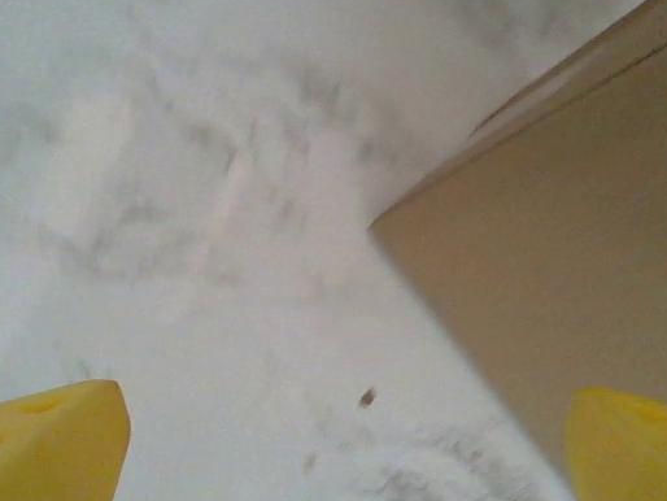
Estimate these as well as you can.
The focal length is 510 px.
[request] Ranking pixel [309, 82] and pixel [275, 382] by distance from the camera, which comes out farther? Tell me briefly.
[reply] pixel [309, 82]
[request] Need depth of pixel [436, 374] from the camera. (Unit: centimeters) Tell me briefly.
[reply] Depth: 22.9 centimetres.
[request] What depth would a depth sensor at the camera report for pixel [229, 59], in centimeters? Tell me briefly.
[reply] Estimated at 22.4 centimetres.
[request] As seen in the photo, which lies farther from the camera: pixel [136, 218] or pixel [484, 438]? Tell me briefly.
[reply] Pixel [484, 438] is more distant.
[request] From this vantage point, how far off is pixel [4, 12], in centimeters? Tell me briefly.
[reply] Its depth is about 19.7 centimetres.
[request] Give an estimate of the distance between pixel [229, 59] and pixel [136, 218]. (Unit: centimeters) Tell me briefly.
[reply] Straight line: 8.2 centimetres.
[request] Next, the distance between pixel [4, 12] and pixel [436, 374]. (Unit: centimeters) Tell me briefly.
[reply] It's about 23.1 centimetres.
